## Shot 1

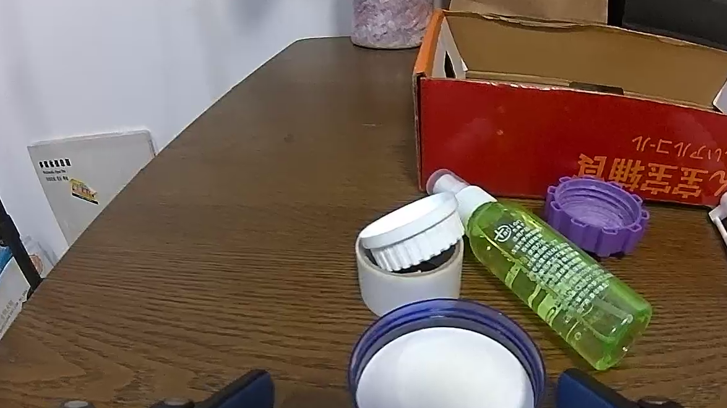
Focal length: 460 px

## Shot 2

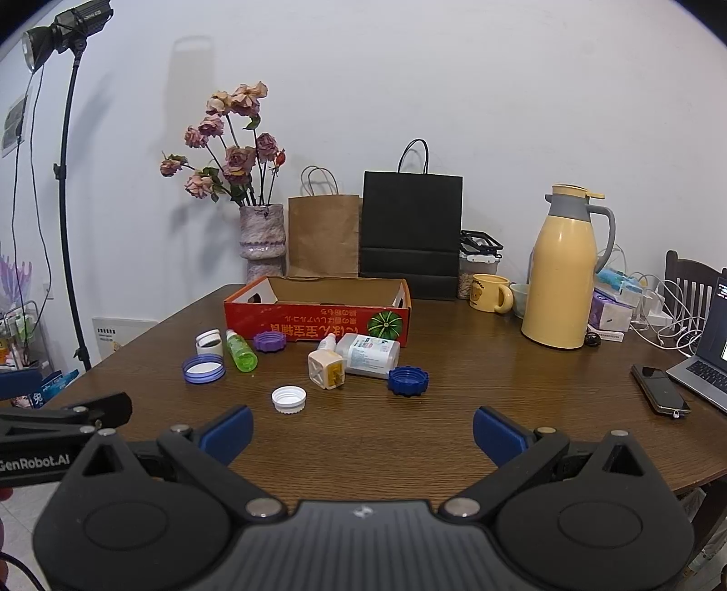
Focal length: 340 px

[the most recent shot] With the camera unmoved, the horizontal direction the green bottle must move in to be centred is right.
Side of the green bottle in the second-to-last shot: right.
